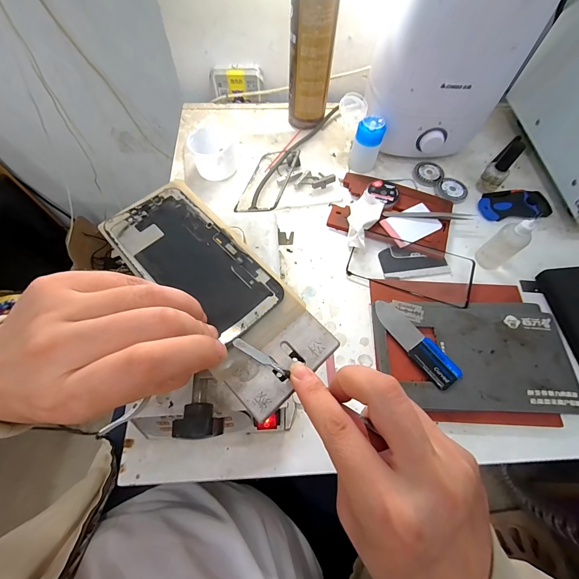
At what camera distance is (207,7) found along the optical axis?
17.66 inches

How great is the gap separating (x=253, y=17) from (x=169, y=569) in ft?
2.318

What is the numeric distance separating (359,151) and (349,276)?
20.9cm

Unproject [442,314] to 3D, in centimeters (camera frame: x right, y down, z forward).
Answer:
(18.9, 3.1, 36.4)

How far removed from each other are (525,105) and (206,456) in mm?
706

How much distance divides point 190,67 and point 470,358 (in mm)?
638

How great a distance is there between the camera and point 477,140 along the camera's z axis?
523mm

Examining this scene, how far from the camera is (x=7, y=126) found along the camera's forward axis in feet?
2.357

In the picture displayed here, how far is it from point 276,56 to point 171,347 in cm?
58.2

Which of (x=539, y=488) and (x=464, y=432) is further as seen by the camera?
(x=539, y=488)

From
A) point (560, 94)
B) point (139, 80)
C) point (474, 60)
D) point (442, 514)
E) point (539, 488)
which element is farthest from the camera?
point (539, 488)

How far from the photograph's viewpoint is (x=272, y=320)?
209 millimetres

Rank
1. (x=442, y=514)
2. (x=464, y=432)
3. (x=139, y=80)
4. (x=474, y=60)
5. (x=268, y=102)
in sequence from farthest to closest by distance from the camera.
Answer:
(x=139, y=80)
(x=268, y=102)
(x=474, y=60)
(x=464, y=432)
(x=442, y=514)

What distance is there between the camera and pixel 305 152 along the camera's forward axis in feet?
1.604

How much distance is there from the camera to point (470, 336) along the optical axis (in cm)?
35.5

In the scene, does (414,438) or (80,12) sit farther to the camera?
(80,12)

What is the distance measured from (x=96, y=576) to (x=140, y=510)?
0.286 ft

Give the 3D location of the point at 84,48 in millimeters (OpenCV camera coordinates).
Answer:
(-429, -505, 616)

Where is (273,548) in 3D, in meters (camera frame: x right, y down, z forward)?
(-0.018, 0.295, 0.334)

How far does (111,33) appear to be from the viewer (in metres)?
0.609

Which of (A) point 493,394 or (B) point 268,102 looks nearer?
(A) point 493,394

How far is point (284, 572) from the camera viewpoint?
0.320 meters

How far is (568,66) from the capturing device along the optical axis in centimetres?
42.1
